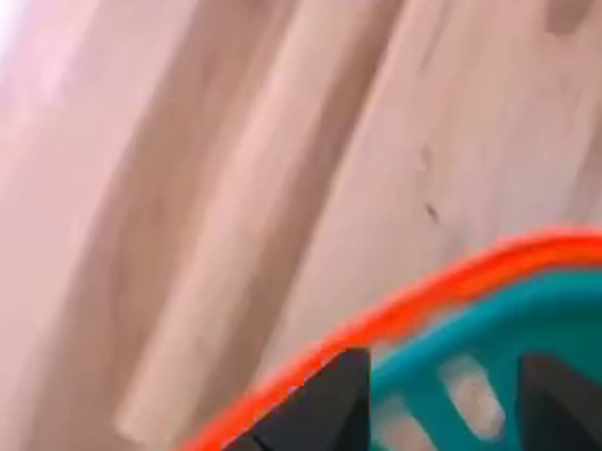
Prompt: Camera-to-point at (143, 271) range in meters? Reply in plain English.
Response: 0.278 m.

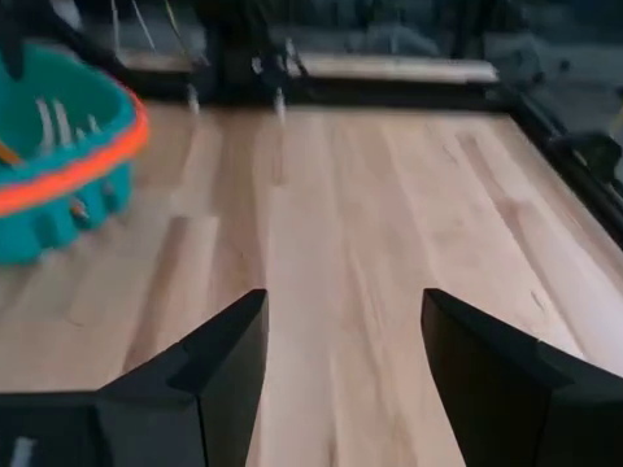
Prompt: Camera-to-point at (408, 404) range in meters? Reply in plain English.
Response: 0.257 m.

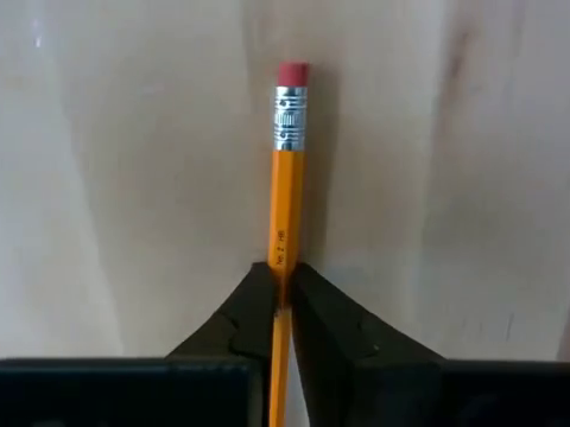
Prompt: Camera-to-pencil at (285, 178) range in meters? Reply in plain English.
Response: 0.092 m.

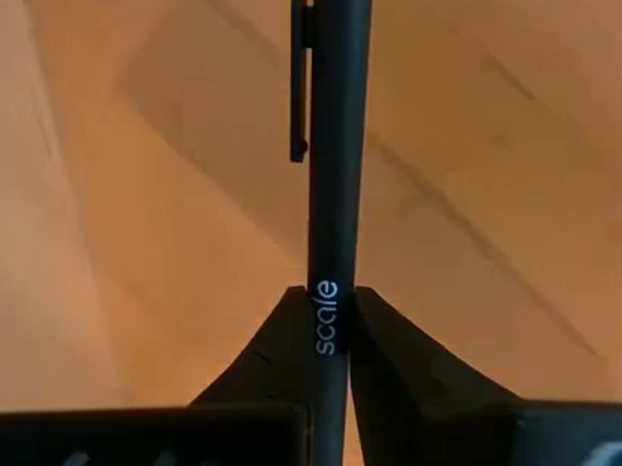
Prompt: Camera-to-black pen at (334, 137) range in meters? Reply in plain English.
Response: 0.086 m.

